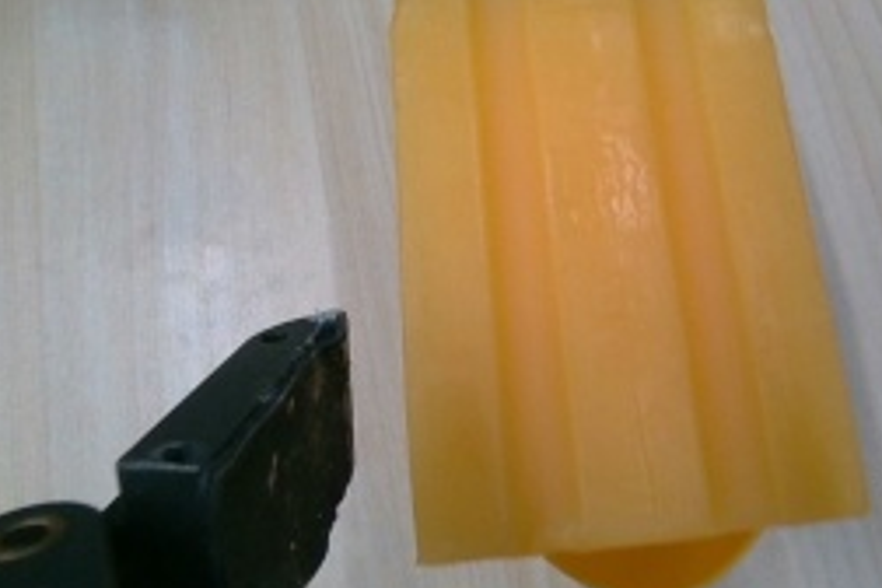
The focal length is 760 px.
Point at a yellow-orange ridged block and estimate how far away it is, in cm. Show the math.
Pixel: (628, 411)
Edge pixels: (405, 295), (820, 263)
Span in the image = sqrt((820 - 405)^2 + (295 - 263)^2) = 416 px
Physical span: about 6.9 cm
Distance = focal length * physical span / span in the image = 760 * 6.9 / 416 = 12.6 cm
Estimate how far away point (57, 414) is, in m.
0.205
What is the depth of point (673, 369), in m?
0.121
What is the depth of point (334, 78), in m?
0.235
